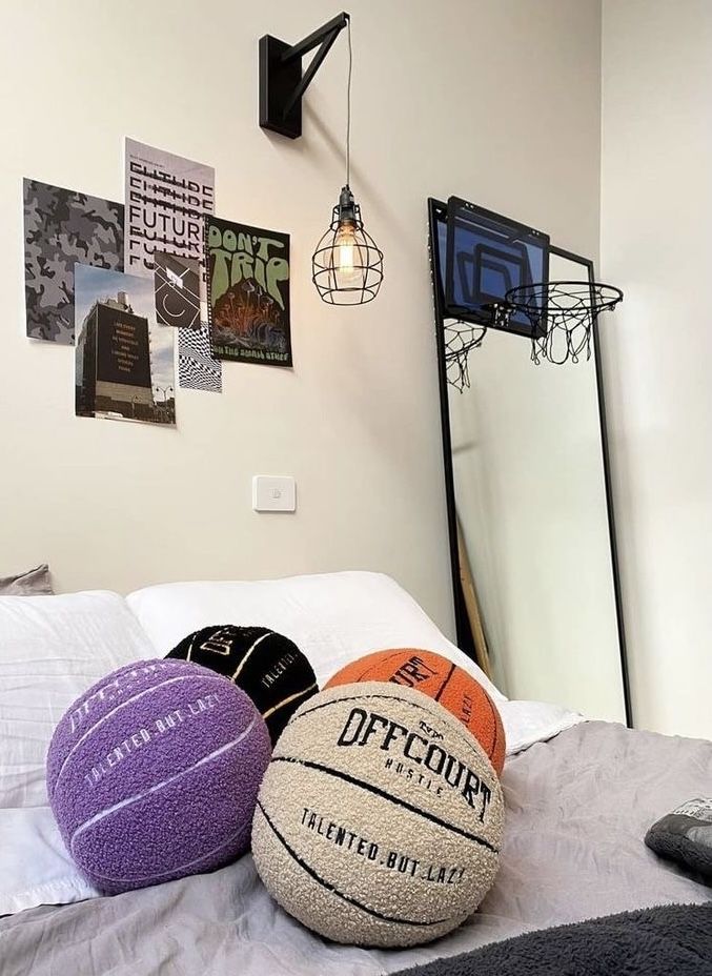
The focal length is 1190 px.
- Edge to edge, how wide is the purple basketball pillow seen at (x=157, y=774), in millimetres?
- about 289 millimetres
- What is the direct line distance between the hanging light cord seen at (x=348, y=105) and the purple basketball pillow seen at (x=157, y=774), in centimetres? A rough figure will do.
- about 183 centimetres
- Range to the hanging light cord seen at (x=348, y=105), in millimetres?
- about 2744 millimetres
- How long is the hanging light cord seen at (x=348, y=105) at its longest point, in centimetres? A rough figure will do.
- about 38 centimetres
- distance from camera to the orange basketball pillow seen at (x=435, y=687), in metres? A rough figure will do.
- about 1.70 metres
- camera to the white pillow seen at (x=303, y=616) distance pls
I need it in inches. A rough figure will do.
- about 84 inches
